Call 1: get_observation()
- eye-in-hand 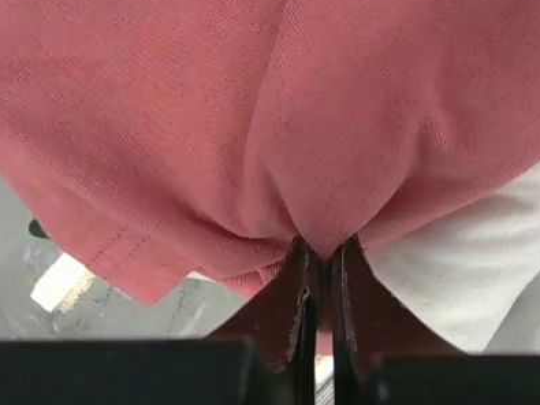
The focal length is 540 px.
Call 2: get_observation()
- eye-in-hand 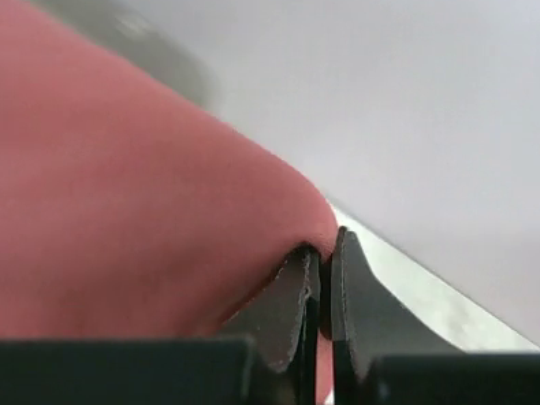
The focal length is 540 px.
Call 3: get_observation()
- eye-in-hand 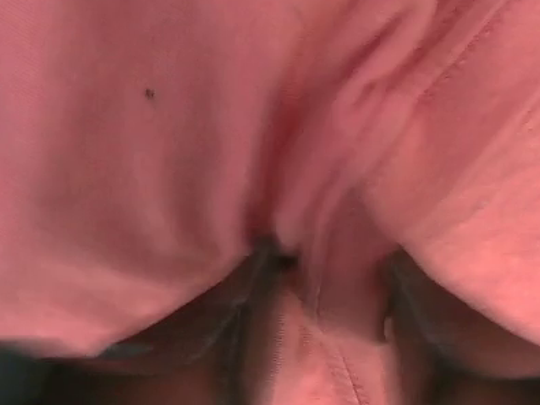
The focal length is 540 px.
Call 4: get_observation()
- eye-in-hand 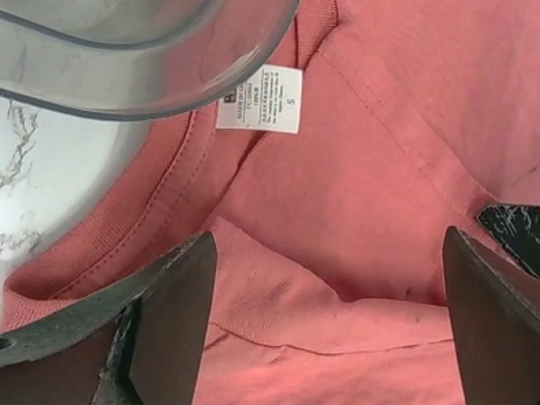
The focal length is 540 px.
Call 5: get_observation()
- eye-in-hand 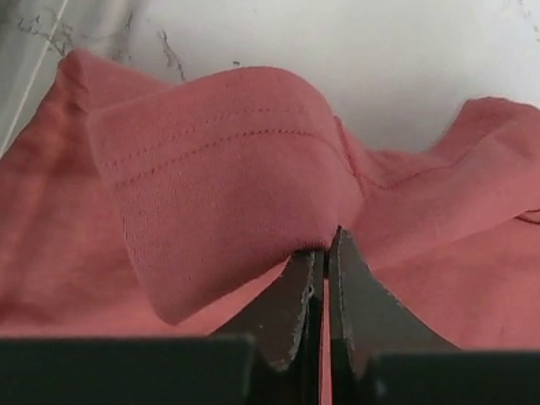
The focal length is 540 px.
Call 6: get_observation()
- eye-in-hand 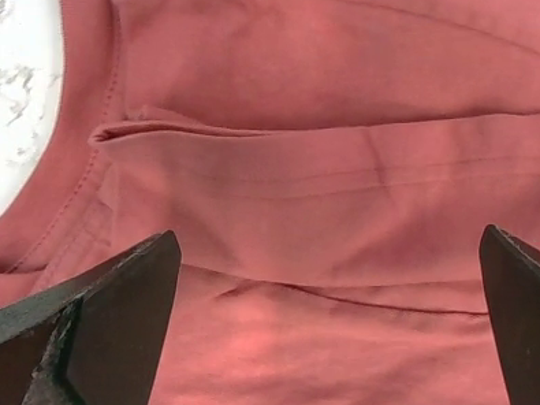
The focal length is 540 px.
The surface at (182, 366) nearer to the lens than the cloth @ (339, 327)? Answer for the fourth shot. yes
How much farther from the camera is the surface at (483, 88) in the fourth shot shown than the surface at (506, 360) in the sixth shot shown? 161 millimeters
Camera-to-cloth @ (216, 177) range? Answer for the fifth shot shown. 144 millimeters
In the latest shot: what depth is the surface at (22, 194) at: 196 millimeters
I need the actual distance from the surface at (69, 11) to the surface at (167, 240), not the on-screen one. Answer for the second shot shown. 567 millimeters
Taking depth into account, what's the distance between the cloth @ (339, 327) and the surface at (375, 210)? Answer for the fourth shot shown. 67 millimeters
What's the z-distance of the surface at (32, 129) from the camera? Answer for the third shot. 124 millimeters
